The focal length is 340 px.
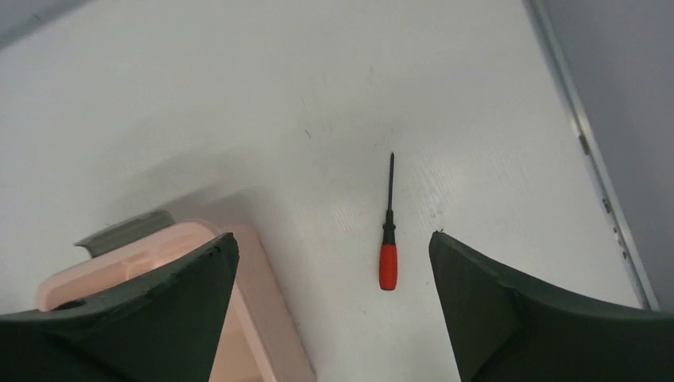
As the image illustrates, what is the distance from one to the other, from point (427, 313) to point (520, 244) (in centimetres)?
14.3

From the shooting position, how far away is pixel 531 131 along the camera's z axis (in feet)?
1.33

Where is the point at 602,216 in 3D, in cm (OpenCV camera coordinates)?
(31.2, 2.6, 40.1)

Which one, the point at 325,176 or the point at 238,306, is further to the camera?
the point at 325,176

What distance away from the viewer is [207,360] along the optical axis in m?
0.11

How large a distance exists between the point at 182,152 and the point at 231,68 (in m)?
0.13

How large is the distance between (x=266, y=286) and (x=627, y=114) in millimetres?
429

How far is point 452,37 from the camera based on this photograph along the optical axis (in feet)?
1.35

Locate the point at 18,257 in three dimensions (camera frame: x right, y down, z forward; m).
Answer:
(-0.487, 0.096, 0.519)

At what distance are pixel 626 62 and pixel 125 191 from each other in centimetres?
61.8

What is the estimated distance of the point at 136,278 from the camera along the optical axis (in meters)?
0.09

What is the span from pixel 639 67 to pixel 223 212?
0.49 m

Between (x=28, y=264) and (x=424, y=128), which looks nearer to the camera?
(x=424, y=128)

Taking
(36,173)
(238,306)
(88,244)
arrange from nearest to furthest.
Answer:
(238,306) < (88,244) < (36,173)

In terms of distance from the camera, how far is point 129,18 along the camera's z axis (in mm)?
471

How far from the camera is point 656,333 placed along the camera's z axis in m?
0.05

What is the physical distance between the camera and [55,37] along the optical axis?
0.49 metres

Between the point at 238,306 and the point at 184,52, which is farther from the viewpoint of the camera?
the point at 184,52

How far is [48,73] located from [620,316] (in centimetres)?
66.9

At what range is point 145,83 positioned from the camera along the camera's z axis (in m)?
0.47

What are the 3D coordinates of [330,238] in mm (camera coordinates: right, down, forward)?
(-10, 58, 449)

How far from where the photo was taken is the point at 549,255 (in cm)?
41.2

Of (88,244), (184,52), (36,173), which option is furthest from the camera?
(36,173)
